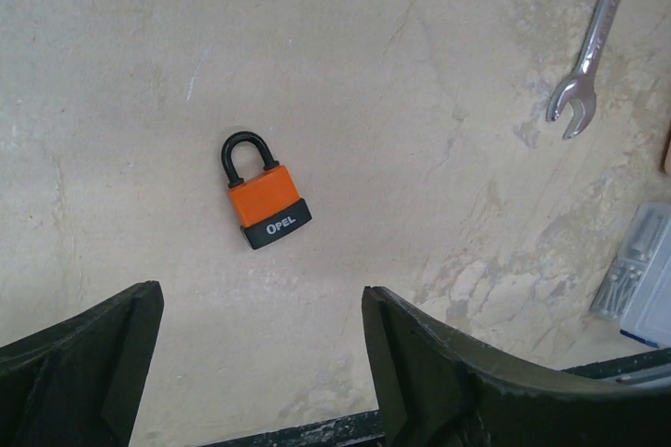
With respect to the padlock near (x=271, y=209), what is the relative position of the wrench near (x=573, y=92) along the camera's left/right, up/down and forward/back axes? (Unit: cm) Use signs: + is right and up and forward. [25.6, 10.4, 8.0]
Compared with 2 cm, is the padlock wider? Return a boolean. true
